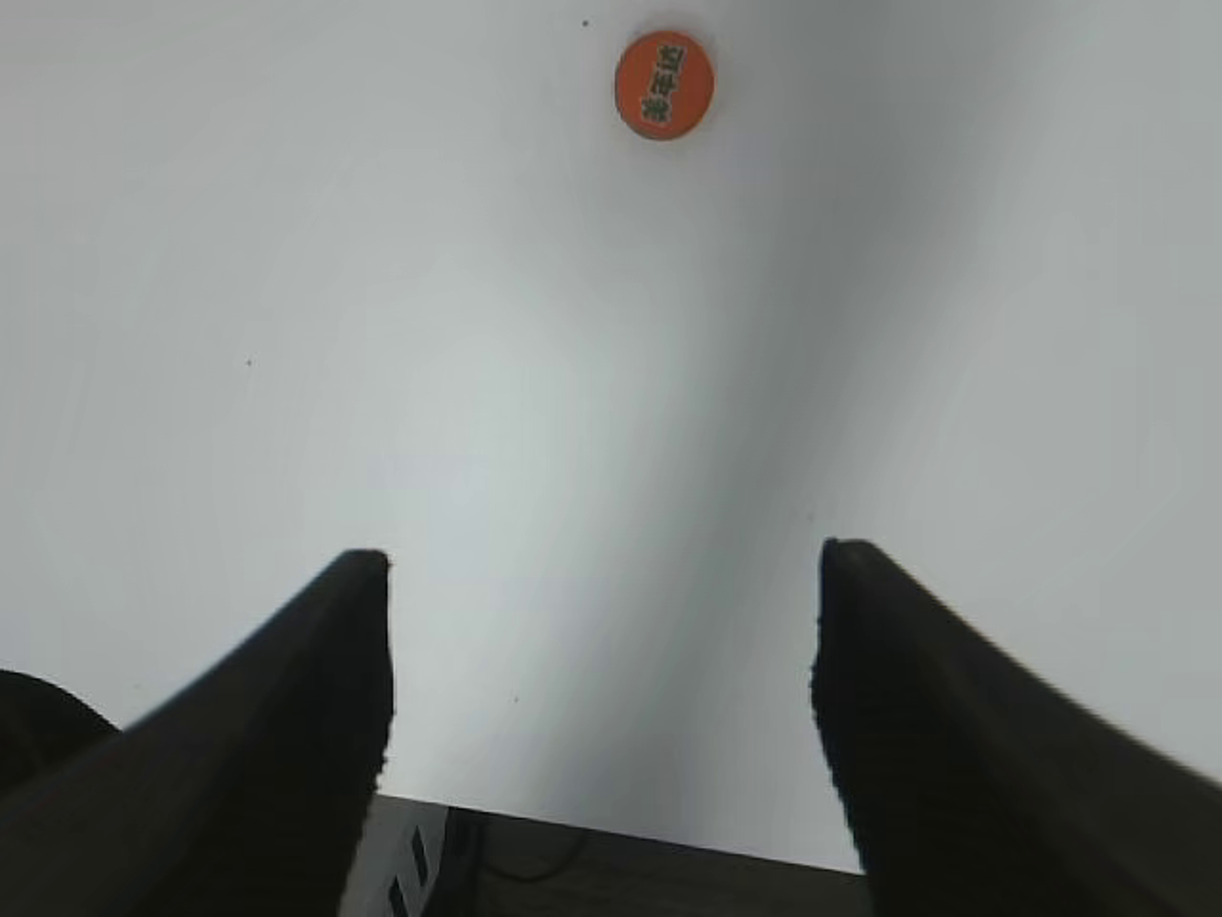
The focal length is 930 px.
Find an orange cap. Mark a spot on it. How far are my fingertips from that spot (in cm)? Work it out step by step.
Where the fingertips would meet: at (606, 620), depth: about 12.1 cm
Orange cap: at (663, 77), depth: about 25.9 cm
Ahead = object depth - fingertip depth = 25.9 - 12.1 = 13.8 cm
Right of the fingertips: about 1.4 cm
Down from the fingertips: about -12.1 cm
Distance = sqrt(ahead^2 + right^2 + down^2) = sqrt(13.8^2 + 1.4^2 + (-12.1)^2) = 18.4 cm
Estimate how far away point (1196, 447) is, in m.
0.302
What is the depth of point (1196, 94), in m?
0.273
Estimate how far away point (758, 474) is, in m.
0.308
